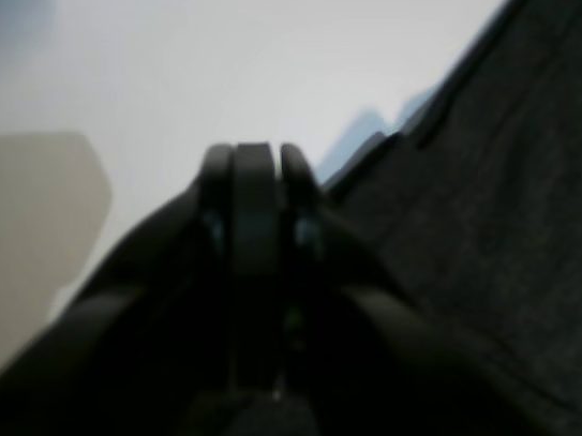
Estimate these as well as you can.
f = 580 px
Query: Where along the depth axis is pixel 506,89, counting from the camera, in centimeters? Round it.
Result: Close to 21 centimeters.
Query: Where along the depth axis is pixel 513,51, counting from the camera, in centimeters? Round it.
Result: Close to 21 centimeters.
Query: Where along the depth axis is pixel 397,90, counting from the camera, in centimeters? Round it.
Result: Close to 19 centimeters.
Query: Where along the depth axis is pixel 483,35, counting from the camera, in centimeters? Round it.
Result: Close to 20 centimeters.
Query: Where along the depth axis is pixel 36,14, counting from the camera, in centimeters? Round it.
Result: Close to 16 centimeters.
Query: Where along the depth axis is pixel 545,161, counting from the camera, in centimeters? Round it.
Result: Close to 22 centimeters.
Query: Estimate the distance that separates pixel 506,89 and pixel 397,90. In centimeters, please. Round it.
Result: Around 4 centimeters.
